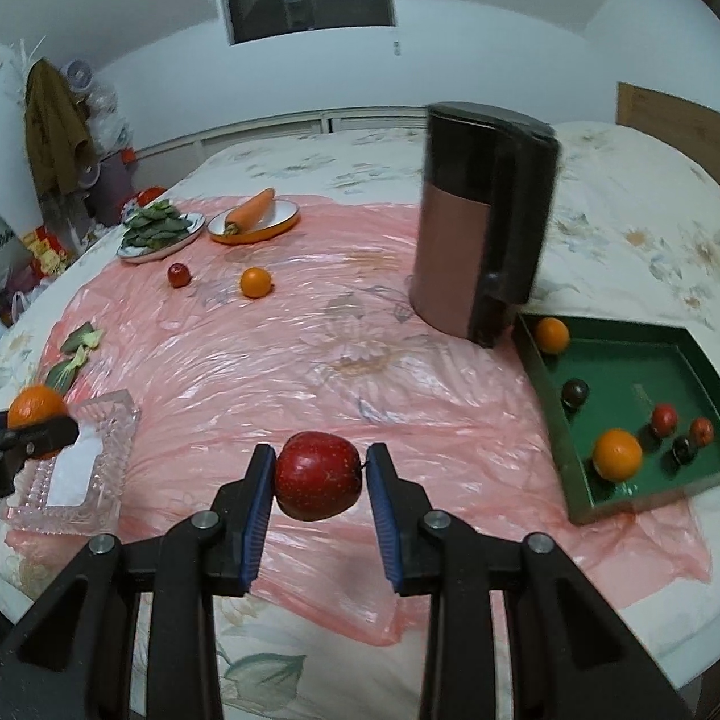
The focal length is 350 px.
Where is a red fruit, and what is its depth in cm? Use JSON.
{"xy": [318, 467], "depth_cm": 10.6}
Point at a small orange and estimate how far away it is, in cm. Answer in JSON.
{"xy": [615, 454], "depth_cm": 18.3}
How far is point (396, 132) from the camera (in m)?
1.151
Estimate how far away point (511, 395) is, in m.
0.274
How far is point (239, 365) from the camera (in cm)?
33.6
